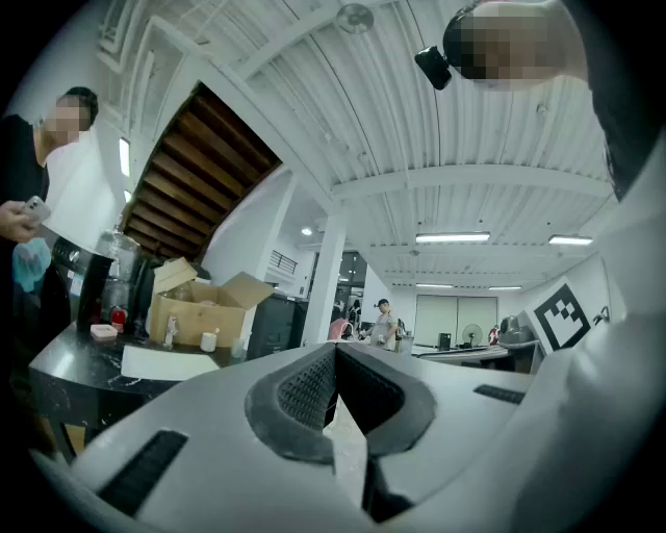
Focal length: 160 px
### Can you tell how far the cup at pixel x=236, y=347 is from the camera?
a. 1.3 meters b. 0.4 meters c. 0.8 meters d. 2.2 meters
c

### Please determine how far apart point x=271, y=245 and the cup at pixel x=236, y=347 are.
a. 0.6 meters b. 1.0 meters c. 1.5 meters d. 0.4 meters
b

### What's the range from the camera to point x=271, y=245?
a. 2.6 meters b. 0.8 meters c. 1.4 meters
c

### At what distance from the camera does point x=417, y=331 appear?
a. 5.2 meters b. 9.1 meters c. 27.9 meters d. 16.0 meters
a

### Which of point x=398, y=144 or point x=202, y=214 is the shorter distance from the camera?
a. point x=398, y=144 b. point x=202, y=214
a

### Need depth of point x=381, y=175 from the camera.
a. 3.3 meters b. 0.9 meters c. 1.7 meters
c

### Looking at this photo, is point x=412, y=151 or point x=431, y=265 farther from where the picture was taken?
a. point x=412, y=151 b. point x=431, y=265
b

